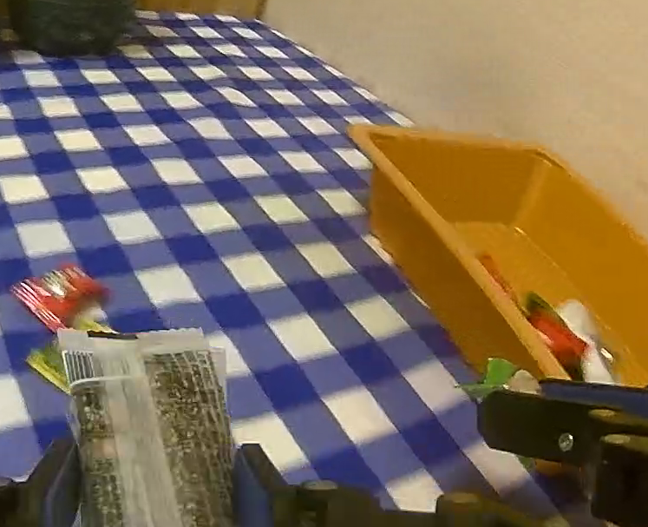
Depth check: which is nearer the camera, the spot at pixel x=172, y=361 or the spot at pixel x=228, y=179? Answer: the spot at pixel x=172, y=361
What margin of depth does the spot at pixel x=136, y=121 have over the spot at pixel x=30, y=172? (Unit: cm) Roughly is fine. Answer: around 9 centimetres
dist the spot at pixel x=174, y=385 to the spot at pixel x=291, y=365? (Unit: cm) Roughly is fine. Answer: around 17 centimetres
